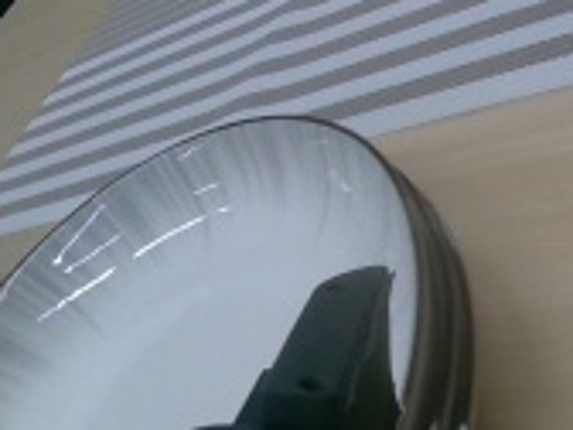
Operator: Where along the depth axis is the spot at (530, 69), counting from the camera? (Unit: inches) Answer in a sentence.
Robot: The spot at (530, 69) has a depth from the camera of 9.6 in.
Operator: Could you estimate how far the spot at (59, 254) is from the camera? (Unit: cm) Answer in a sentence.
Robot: The range from the camera to the spot at (59, 254) is 26.2 cm.
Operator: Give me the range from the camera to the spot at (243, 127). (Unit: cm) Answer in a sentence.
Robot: Along the camera's viewing axis, the spot at (243, 127) is 23.2 cm out.
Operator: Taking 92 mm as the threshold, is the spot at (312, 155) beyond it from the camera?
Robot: Yes.
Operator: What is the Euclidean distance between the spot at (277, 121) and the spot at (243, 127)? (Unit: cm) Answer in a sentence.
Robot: The real-world distance between the spot at (277, 121) and the spot at (243, 127) is approximately 1.5 cm.
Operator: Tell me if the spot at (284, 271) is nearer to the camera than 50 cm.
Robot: Yes.
